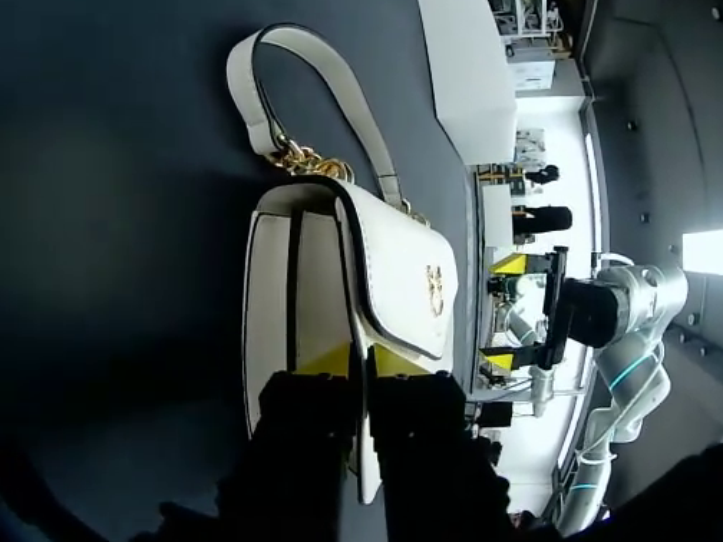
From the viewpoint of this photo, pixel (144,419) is 8.3cm away.
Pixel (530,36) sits 257.3cm from the camera.
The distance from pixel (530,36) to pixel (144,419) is 452.9cm.
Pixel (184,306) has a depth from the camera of 10.4cm.
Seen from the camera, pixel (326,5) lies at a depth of 17.2cm.
